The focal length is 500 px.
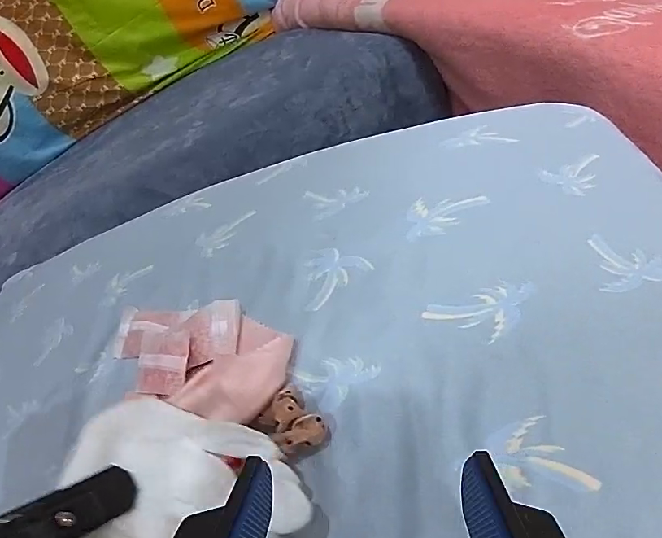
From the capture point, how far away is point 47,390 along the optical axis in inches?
12.77

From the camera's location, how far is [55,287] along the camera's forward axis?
44.3cm

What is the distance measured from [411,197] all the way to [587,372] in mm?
174

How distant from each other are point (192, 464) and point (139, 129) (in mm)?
719

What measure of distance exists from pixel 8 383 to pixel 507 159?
1.414ft

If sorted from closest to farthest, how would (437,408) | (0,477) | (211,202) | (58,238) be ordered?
(437,408), (0,477), (211,202), (58,238)

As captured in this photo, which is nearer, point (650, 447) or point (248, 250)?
point (650, 447)

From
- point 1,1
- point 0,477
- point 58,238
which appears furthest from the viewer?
point 1,1

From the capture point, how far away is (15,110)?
73.4 cm

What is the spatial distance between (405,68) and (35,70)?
62.1cm

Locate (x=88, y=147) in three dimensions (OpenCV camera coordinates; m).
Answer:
(-0.426, -0.226, 0.801)

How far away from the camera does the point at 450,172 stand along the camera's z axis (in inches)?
13.43

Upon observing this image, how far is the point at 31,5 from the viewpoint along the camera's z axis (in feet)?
2.160

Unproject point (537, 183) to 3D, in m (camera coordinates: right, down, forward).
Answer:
(0.131, -0.058, 0.304)

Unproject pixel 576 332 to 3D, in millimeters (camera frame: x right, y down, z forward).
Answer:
(114, 27, 214)

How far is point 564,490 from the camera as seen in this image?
162 mm

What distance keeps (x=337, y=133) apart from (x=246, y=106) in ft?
0.418

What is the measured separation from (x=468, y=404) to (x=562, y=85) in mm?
362

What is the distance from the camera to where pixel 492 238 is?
279 millimetres

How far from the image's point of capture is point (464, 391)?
0.212 metres

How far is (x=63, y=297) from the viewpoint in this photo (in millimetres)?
419

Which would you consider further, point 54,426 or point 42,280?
point 42,280

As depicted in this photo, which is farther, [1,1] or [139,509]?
[1,1]
